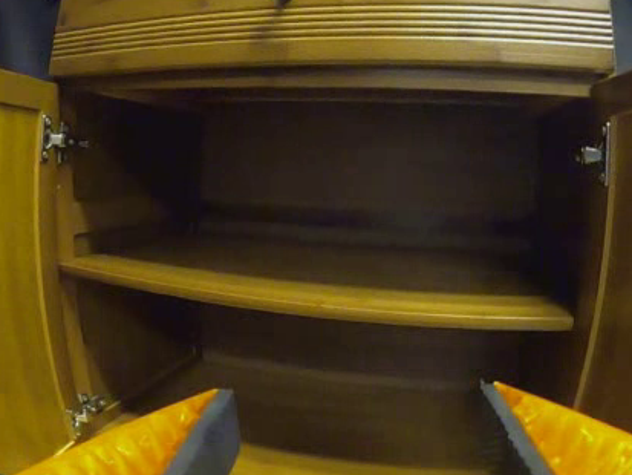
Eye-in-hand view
Tell me how far into the scene the spot at (117, 281) sits, measured from the camera.
Answer: 47.3 cm
Camera-to-spot at (77, 160) range?
Answer: 51.2 cm
Who's farther from the camera here, the spot at (342, 336) or the spot at (49, 161)?
Answer: The spot at (342, 336)
Depth reading at the spot at (277, 181)?
Answer: 79.4 cm
Would you say the spot at (361, 449) is behind the spot at (320, 51), depth-wise, from the camera's view? Answer yes or no.
Answer: Yes
Next, the distance between the spot at (49, 161) and the spot at (117, 281).
Answer: 16.1 cm
